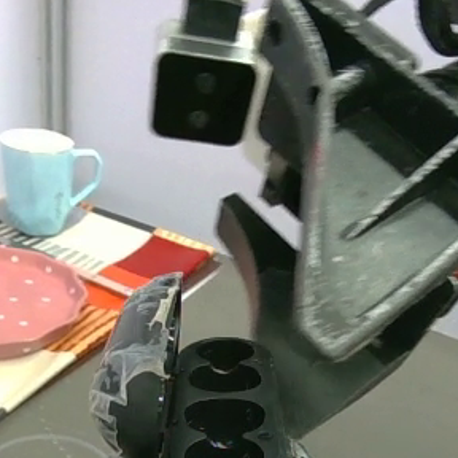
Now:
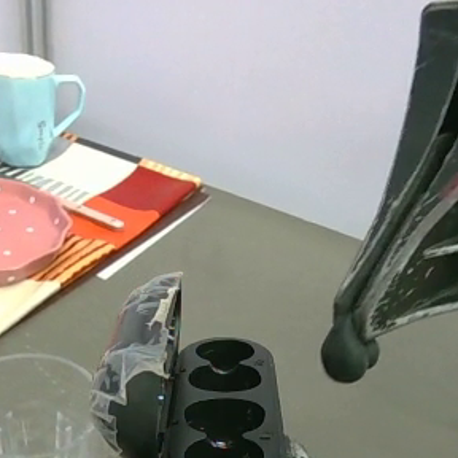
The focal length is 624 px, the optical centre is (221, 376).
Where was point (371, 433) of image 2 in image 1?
out of view
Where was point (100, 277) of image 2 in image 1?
hidden
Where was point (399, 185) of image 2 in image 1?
moved
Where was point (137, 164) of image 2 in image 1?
[152, 233]
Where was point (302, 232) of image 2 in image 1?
hidden
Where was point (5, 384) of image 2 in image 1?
out of view
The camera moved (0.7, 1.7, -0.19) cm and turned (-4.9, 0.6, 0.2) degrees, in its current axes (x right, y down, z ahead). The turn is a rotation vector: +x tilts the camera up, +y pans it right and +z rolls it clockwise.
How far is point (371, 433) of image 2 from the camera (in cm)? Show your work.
In image 1: out of view, so can't triangulate
Estimated depth ≈ 49.7 cm
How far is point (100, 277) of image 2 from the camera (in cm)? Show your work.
In image 1: hidden, so can't triangulate
Estimated depth ≈ 60.4 cm
